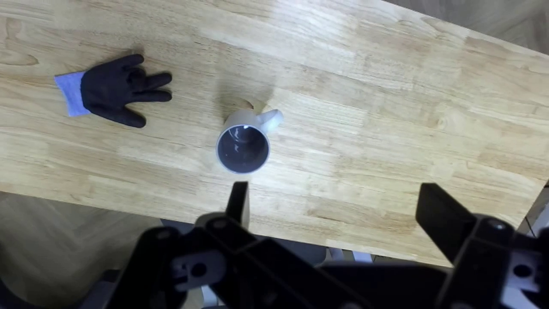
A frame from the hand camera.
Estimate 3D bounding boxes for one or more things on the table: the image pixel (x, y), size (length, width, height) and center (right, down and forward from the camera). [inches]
- black glove: [106, 89]; [5.4, 4.8, 0.9]; [-10.2, -4.5, 21.8] in

